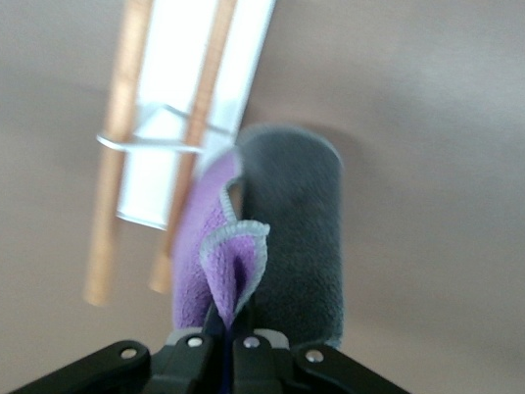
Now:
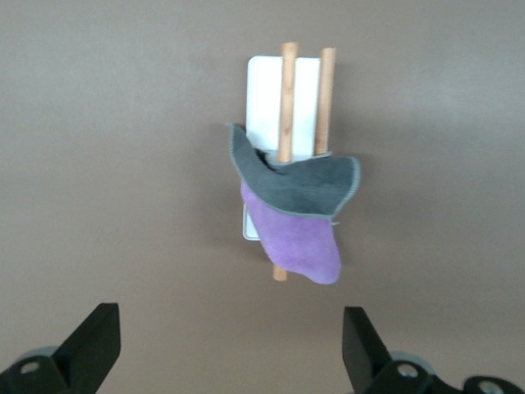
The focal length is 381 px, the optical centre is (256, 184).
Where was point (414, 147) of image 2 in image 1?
[363, 148]
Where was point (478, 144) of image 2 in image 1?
[450, 167]
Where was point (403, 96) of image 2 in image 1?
[367, 71]
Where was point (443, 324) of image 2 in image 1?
hidden
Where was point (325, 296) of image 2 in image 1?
hidden
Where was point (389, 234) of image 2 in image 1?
hidden
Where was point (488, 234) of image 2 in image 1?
[424, 281]
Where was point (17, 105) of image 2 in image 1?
out of view
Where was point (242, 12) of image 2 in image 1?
out of view
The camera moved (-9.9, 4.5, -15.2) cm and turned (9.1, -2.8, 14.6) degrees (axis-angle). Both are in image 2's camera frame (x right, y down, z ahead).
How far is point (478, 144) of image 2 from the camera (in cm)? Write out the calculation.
Match in image 1: (450, 167)
Lens distortion: small
Corrected for the turn = (450, 167) rotated by (-9.1, 2.8, -14.6) degrees = (470, 175)
Parallax in y = 175 - 144 = 31 px
Pixels from centre = 175 - 184 = -9 px
Depth = (focal length × move down - pixels from centre × move ahead) / parallax = (381 × 4.5 - (-9) × (-15.2)) / 31 = (1714.5 - 136.8) / 31 = 1577.7 / 31 = 50.9 cm
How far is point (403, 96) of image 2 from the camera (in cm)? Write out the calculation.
Match in image 1: (367, 71)
Lens distortion: small
Corrected for the turn = (367, 71) rotated by (-9.1, 2.8, -14.6) degrees = (359, 107)
Parallax in x = 359 - 403 = -44 px
Pixels from centre = 359 - 256 = 103 px
Depth = (focal length × move right - pixels from centre × move ahead) / parallax = (381 × (-9.9) - 103 × (-15.2)) / (-44) = (-3771.9 - (-1565.6)) / (-44) = -2206.3 / (-44) = 50.1 cm
